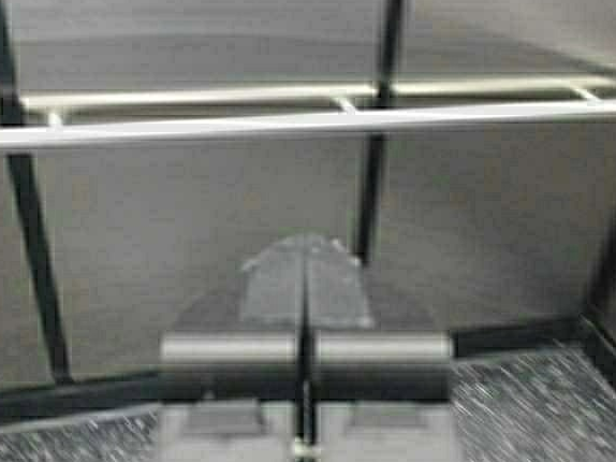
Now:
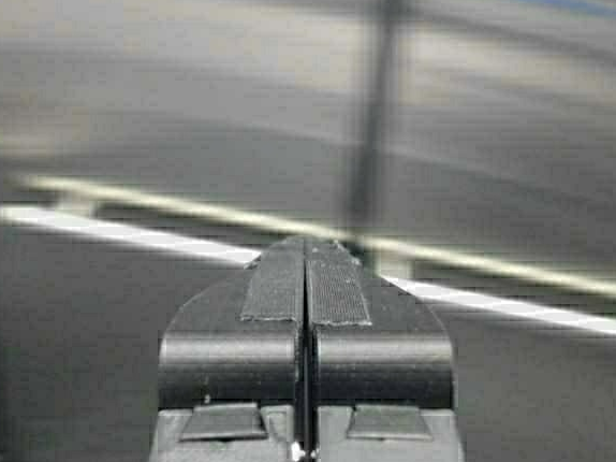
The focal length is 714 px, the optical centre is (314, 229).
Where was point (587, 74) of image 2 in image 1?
out of view
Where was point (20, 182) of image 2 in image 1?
out of view
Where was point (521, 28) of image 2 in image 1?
out of view
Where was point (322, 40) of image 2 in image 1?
out of view
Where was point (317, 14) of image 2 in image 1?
out of view
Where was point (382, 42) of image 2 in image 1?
out of view
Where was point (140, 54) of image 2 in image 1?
out of view
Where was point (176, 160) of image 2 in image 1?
out of view
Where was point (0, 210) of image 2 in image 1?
out of view
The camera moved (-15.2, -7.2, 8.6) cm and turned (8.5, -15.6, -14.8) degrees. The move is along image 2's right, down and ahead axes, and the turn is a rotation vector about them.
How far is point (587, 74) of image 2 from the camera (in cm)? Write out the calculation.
In image 1: out of view, so can't triangulate
Estimated depth ≈ 72.4 cm
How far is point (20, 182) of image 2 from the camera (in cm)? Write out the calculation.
In image 1: out of view, so can't triangulate
Estimated depth ≈ 85.6 cm
